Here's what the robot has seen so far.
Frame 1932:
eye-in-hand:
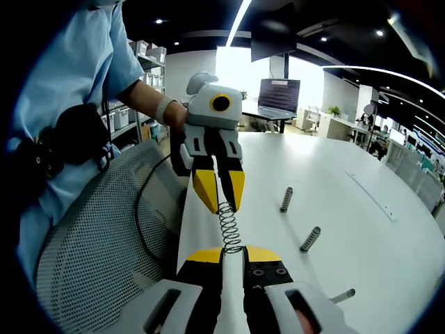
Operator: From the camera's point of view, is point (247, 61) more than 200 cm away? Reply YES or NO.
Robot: YES
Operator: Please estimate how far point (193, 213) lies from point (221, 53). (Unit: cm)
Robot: Roughly 488.6 cm in a straight line.
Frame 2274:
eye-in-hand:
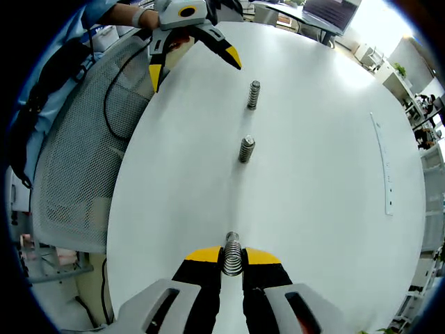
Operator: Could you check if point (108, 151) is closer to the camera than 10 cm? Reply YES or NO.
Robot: NO
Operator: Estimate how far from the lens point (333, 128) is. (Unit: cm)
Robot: It's about 23.4 cm away.
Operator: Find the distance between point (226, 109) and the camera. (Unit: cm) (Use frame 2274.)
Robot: It's roughly 23.7 cm from the lens.
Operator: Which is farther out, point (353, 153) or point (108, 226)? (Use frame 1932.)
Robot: That would be point (353, 153).
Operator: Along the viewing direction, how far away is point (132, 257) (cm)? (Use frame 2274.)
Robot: Around 17.7 cm.
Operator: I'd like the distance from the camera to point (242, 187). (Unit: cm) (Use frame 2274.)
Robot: Looks like 20.6 cm.
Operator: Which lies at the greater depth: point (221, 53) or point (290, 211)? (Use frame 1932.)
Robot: point (221, 53)
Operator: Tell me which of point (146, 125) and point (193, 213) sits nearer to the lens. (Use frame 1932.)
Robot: Point (193, 213) is closer to the camera.
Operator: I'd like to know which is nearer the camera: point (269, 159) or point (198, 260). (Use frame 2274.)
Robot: It's point (198, 260).
